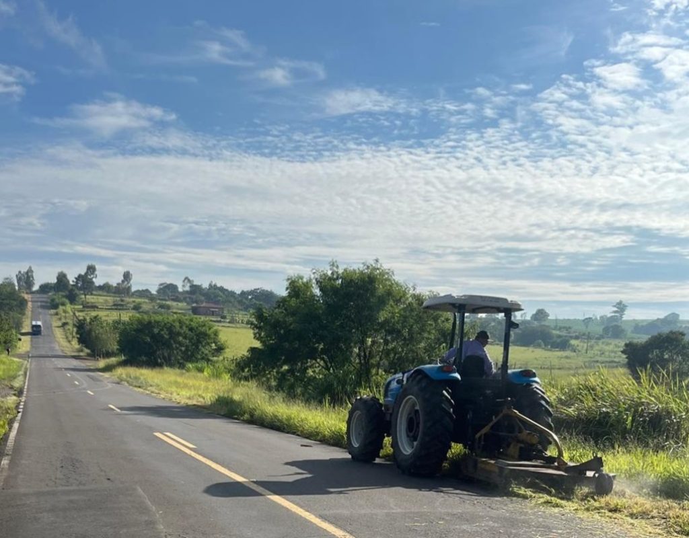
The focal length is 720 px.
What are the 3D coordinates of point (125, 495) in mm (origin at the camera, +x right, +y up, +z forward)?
(-2526, -2611, 8281)

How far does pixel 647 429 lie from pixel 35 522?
10.4 m

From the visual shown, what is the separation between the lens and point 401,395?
33.4 feet

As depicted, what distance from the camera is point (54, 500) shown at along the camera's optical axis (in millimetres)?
8055

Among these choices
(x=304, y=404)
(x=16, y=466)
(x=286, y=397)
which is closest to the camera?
(x=16, y=466)

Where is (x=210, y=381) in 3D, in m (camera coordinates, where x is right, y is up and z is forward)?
(-9.64, -8.09, 51.56)

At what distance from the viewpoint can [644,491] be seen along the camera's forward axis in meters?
8.25

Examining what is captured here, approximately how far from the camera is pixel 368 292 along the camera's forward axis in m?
32.3

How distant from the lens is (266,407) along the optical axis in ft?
64.2

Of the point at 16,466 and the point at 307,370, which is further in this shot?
the point at 307,370

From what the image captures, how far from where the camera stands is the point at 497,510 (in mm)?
7270

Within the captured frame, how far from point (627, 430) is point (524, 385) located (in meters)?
4.55

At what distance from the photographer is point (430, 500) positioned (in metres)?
7.88

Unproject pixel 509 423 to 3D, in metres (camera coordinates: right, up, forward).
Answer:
(2.16, -2.03, 9.42)

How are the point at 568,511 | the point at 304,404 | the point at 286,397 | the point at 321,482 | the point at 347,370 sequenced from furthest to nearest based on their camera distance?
1. the point at 347,370
2. the point at 286,397
3. the point at 304,404
4. the point at 321,482
5. the point at 568,511

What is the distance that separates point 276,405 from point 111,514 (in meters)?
12.8

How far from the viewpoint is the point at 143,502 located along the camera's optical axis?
25.8ft

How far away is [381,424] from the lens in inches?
434

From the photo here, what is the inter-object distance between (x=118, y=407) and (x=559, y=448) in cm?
2189

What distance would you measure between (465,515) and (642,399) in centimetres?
750

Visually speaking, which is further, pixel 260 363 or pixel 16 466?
pixel 260 363

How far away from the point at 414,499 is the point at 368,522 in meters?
1.24

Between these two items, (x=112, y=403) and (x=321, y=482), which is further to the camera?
(x=112, y=403)
